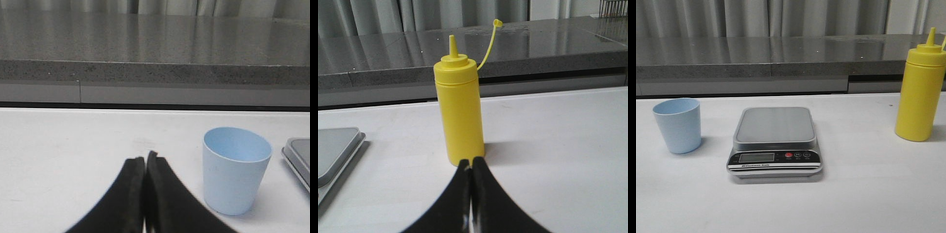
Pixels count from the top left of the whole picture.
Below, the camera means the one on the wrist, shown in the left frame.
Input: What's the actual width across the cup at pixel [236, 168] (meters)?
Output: 0.067
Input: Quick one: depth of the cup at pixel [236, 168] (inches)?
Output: 12.6
